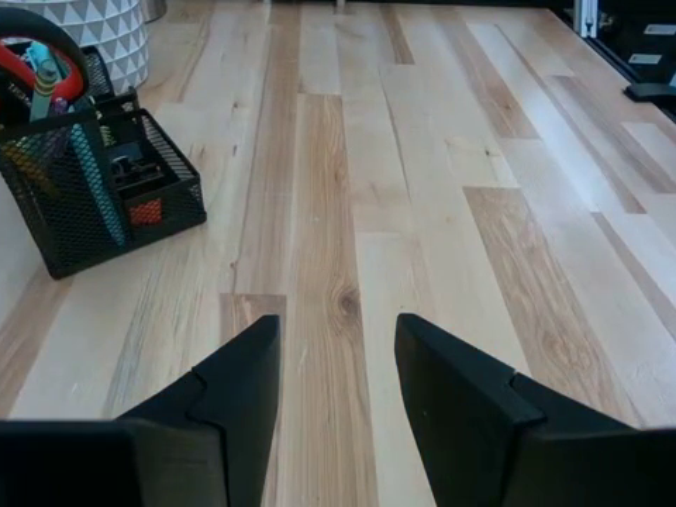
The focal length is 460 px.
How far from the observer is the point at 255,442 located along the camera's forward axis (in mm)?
74

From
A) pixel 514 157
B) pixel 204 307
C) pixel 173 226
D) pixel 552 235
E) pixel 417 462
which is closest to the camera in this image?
pixel 417 462

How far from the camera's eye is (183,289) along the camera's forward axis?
26.9cm

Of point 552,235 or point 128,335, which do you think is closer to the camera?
point 128,335

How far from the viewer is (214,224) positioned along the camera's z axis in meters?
0.312

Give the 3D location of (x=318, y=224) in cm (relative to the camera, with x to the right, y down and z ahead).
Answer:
(-1.4, -2.0, 32.1)

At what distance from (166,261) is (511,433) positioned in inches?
10.20

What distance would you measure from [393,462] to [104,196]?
21.1cm

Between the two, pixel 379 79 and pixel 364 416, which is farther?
pixel 379 79

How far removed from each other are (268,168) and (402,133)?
132 mm

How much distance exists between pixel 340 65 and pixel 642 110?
31.1 cm

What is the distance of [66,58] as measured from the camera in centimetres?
19.0

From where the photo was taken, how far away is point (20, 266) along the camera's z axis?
269 mm

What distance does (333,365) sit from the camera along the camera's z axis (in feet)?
0.795

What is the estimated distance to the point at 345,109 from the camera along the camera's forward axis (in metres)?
0.441

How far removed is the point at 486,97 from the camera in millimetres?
480

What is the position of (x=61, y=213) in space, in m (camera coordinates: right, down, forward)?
(-0.157, -0.023, 0.245)
